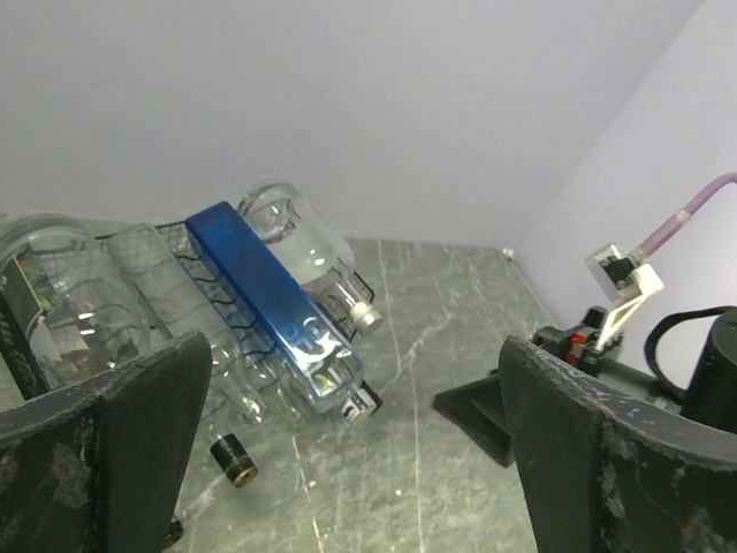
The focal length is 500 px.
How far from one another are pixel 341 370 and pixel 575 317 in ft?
2.284

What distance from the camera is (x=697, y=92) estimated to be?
82.5cm

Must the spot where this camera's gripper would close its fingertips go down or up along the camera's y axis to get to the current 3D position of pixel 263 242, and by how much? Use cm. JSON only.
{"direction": "up", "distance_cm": 5.9}

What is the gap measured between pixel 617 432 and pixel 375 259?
2.843 ft

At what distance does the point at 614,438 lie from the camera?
8.0 centimetres

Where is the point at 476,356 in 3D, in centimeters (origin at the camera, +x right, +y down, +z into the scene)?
(18.6, 13.8, 85.4)

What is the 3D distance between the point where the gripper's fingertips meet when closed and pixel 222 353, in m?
0.370

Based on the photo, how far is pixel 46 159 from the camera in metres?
0.670

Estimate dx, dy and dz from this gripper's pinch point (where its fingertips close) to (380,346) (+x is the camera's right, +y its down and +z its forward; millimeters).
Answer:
(24, 92, 638)

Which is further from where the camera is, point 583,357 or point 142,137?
point 142,137

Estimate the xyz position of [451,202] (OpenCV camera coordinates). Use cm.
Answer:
(16.7, -14.8, 99.2)

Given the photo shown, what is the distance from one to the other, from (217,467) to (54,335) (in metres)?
0.240

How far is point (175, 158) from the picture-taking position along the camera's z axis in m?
0.732

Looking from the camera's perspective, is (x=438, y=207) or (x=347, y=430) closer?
(x=347, y=430)

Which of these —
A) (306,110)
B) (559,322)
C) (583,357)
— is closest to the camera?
(583,357)

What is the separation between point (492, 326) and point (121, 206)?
0.663m

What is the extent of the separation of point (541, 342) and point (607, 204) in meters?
0.772

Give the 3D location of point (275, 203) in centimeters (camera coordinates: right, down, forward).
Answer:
(-12.0, -9.5, 65.0)

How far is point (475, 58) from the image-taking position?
30.56 inches

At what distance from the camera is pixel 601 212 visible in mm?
983

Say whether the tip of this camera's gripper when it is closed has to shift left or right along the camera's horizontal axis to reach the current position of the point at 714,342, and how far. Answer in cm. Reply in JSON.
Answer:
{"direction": "right", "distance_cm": 18.9}

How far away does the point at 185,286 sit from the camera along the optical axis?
52.4 centimetres

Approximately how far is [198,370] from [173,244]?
0.534m

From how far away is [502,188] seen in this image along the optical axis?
101.0cm

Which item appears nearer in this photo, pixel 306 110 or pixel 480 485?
pixel 480 485

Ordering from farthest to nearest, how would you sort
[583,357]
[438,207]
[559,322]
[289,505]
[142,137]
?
[559,322]
[438,207]
[142,137]
[289,505]
[583,357]

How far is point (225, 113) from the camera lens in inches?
27.88
